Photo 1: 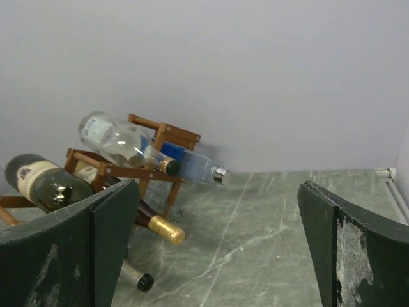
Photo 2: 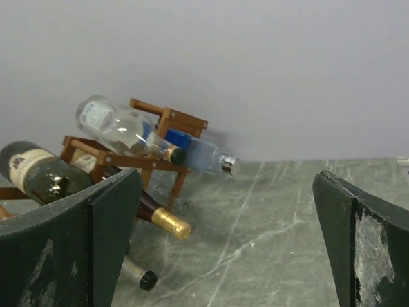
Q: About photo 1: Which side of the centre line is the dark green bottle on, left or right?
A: Left.
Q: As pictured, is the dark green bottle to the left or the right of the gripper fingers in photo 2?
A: Left.
